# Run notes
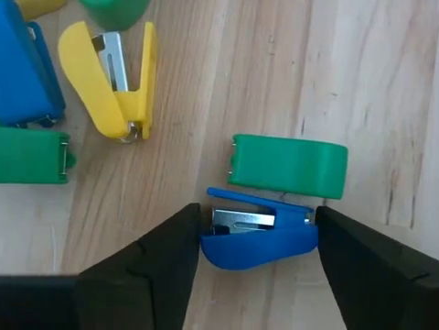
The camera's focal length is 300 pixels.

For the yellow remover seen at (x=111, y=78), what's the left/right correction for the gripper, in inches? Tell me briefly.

1.9 in left, roughly.

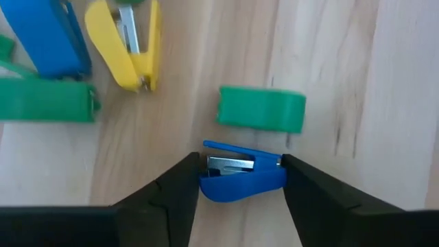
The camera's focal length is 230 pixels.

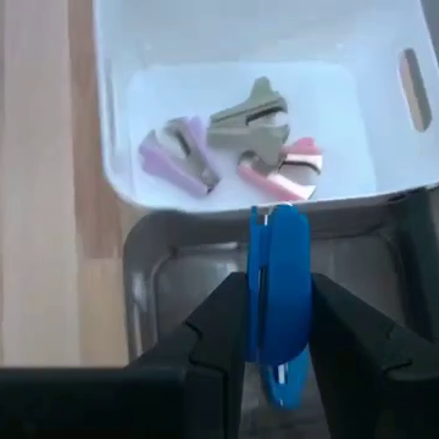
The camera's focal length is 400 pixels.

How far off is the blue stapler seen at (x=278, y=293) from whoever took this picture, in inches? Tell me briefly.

About 3.7 in.

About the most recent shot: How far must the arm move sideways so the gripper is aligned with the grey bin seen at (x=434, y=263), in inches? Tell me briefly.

It comes to 4.7 in right.

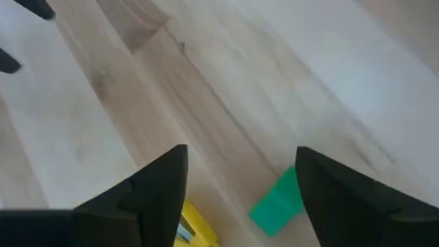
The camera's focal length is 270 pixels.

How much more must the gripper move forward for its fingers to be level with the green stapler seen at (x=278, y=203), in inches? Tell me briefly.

0.7 in from the fingertips.

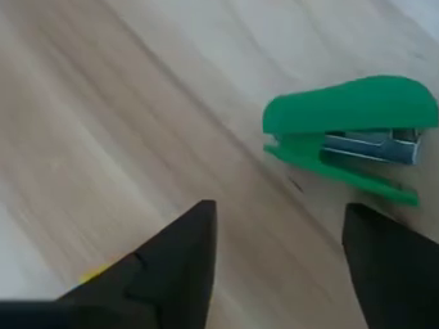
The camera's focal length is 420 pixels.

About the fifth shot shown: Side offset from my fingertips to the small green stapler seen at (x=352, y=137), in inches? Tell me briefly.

Just about 0.6 in right.

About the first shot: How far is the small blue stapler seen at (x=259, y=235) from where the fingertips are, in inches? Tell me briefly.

Approximately 0.6 in.

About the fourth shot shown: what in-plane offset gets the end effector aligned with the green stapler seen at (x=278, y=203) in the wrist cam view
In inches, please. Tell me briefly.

It needs 0.8 in right and 1.5 in down.

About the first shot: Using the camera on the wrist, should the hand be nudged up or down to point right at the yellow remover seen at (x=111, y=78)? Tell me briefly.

Needs to go up.

